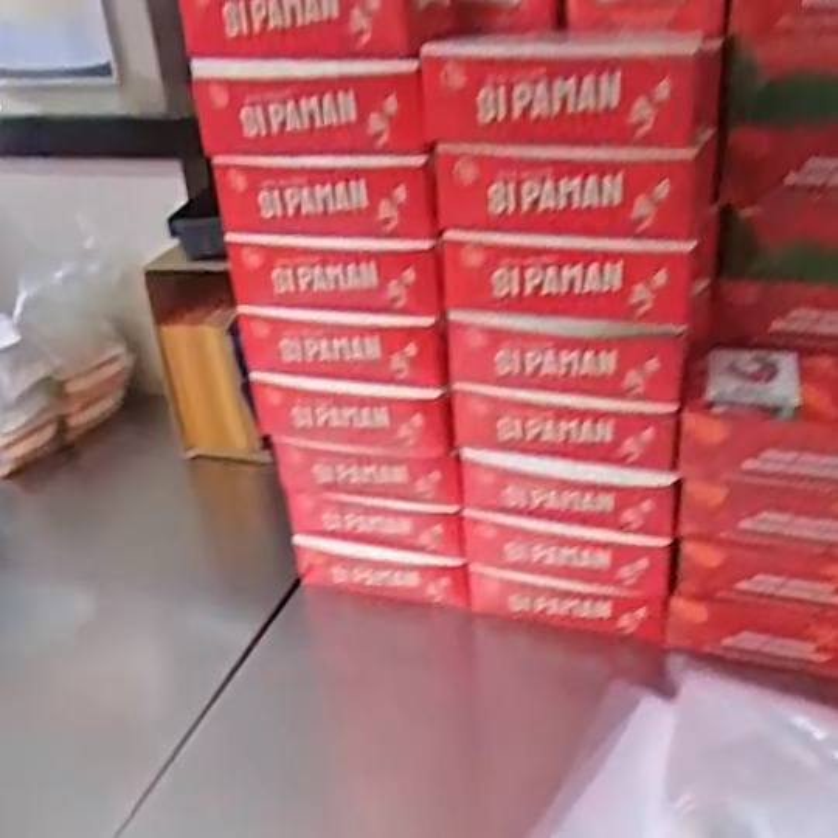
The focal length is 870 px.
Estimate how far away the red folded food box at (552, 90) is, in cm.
55.6
